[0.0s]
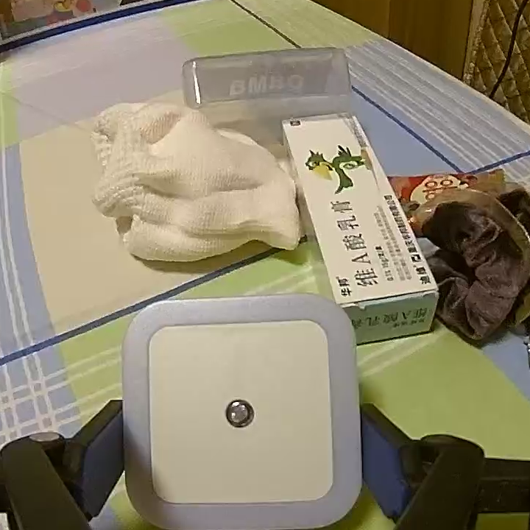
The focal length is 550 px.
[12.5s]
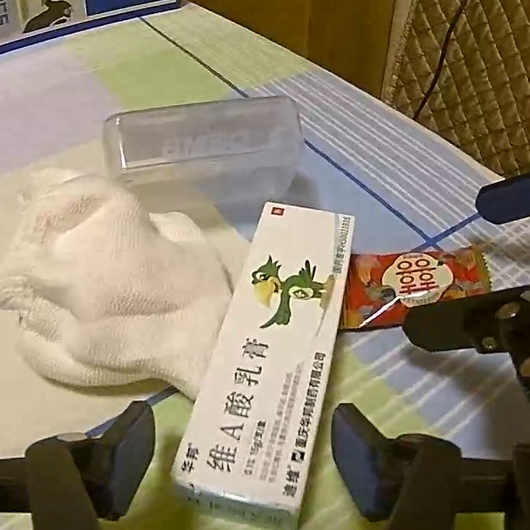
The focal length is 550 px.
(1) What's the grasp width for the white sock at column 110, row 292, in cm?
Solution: Around 8.1 cm across.
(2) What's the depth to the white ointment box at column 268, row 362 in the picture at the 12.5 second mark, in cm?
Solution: That's 17.5 cm.
